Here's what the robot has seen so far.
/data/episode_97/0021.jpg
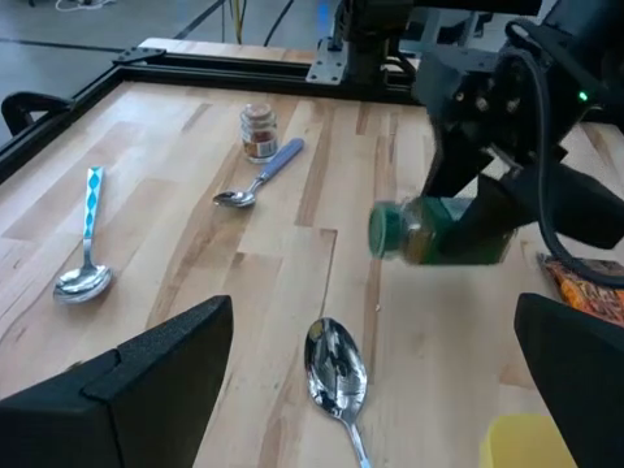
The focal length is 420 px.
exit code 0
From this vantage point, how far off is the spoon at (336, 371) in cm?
27.7 centimeters

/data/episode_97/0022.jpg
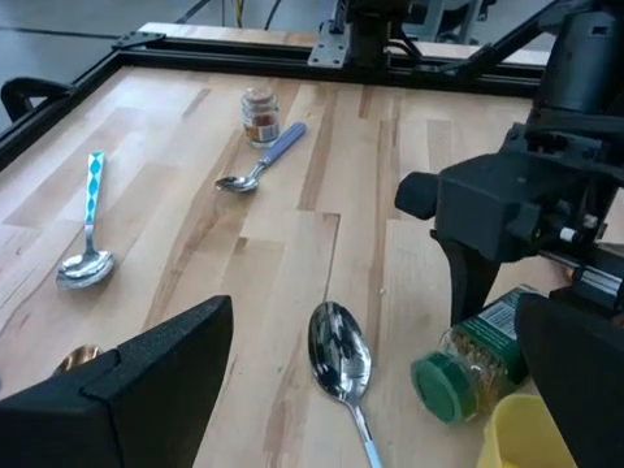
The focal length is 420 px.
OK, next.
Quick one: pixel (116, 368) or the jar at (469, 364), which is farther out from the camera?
the jar at (469, 364)

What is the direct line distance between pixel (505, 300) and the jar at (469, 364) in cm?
5.9 centimeters

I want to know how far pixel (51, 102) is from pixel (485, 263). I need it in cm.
54.1 centimeters

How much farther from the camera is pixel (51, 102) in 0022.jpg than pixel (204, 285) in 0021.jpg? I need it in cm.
17.6 centimeters

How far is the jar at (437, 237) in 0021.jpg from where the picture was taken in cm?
30.6 centimeters

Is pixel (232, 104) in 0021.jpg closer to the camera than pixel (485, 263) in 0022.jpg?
no

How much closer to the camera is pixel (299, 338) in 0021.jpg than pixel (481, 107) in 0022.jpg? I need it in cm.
23.3 centimeters

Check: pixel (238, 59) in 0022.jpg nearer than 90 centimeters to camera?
yes

